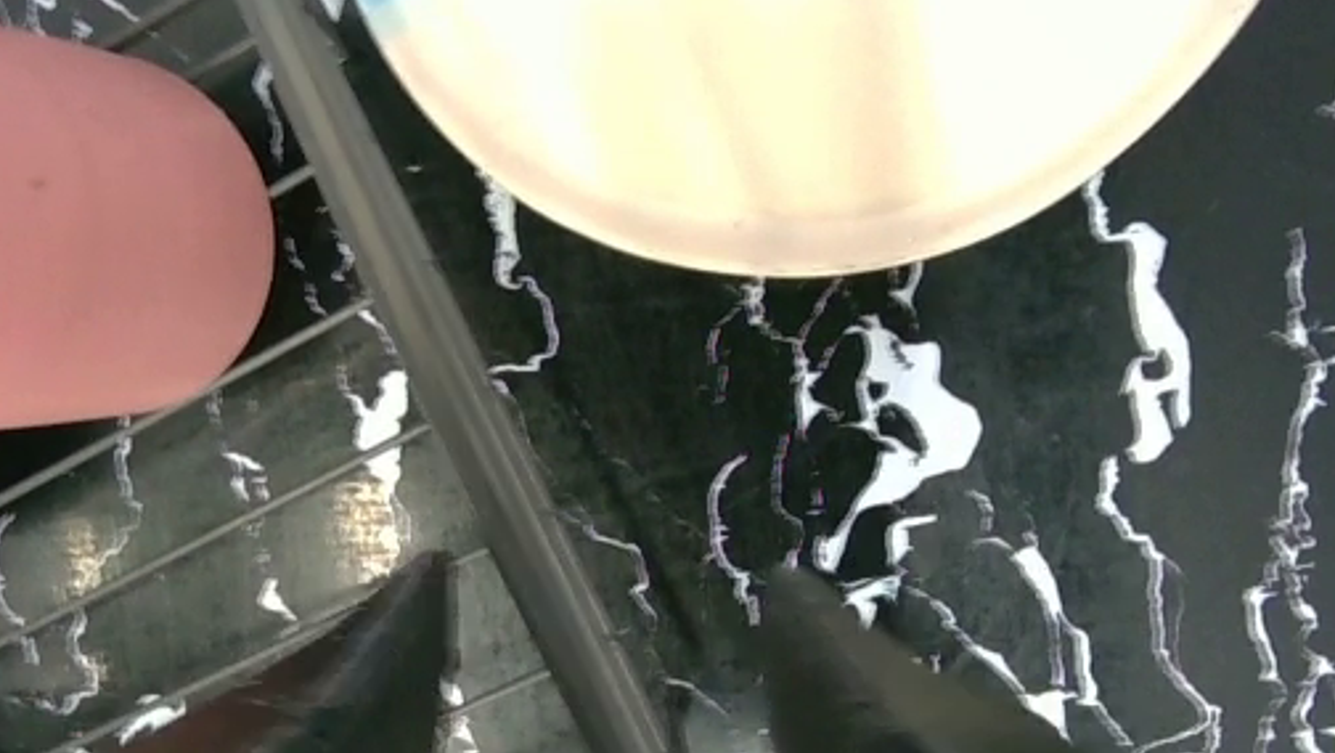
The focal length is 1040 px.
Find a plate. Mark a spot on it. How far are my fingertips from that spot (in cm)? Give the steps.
Where the fingertips would meet: at (599, 587), depth ≈ 14.9 cm
Plate: at (809, 41), depth ≈ 22.2 cm
Ahead = object depth - fingertip depth = 22.2 - 14.9 = 7.3 cm
Right of the fingertips ≈ 4.4 cm
Down from the fingertips ≈ -10.8 cm
Total distance = sqrt(ahead^2 + right^2 + down^2) = sqrt(7.3^2 + 4.4^2 + (-10.8)^2) = 13.8 cm
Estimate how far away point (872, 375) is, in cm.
23.6
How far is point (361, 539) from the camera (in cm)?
25.6
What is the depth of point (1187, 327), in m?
0.226
